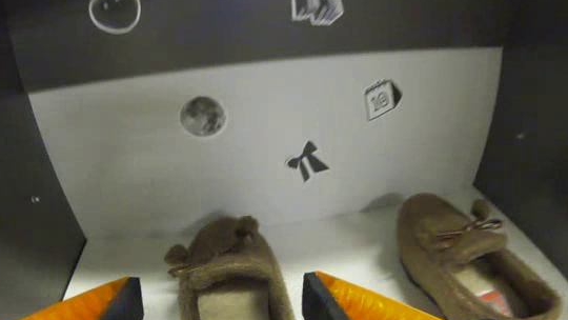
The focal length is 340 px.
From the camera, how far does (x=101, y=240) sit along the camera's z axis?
339 mm

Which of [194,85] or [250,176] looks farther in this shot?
[250,176]

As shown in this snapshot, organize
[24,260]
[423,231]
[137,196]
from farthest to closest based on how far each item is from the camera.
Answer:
[137,196] → [423,231] → [24,260]

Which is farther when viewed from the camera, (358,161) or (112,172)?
(358,161)

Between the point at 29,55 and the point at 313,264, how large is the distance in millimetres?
348

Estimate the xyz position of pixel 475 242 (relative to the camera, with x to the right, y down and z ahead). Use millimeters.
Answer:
(154, 76, 227)

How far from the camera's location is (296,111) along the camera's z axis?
298 mm

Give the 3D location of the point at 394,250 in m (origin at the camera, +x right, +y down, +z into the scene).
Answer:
(0.120, 0.109, 0.333)

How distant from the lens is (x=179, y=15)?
0.230 meters

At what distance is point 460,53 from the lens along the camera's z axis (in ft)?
0.990

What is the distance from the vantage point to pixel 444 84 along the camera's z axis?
318mm

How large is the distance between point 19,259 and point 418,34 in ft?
1.364

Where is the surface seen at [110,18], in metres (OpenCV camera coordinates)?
(-0.133, -0.127, 0.217)

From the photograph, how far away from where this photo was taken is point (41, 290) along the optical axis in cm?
22.0

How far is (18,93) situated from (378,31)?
0.327m

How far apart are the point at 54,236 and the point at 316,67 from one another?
1.004ft

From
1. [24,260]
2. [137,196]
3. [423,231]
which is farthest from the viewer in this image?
[137,196]

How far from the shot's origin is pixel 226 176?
12.68 inches

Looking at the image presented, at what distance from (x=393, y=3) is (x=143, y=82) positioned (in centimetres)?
23.5

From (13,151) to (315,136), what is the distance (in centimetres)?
27.2

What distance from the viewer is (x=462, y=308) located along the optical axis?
0.646 ft

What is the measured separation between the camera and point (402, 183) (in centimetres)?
37.7

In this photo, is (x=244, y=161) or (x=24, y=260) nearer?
(x=24, y=260)
